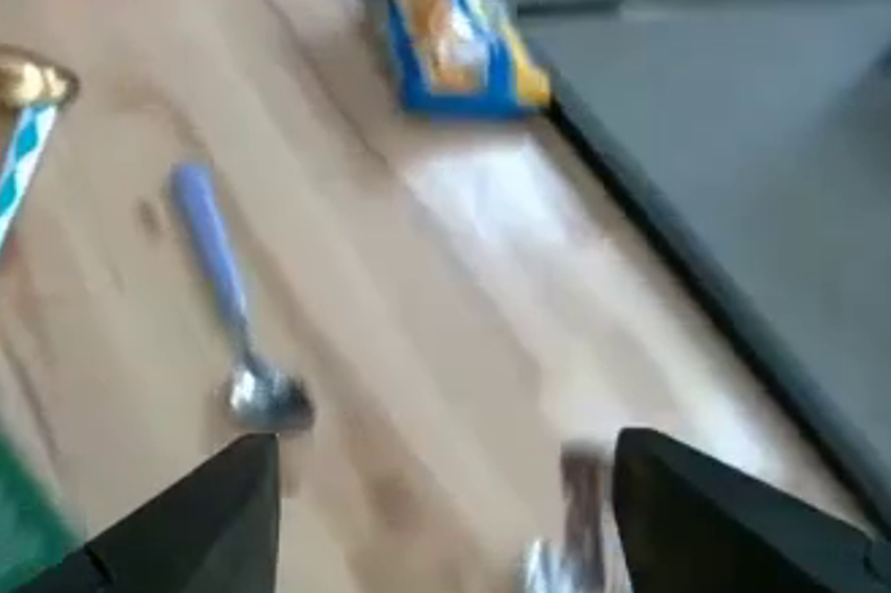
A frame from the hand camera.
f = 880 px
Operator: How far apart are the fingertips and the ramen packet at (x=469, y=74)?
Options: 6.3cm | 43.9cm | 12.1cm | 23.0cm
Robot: 43.9cm
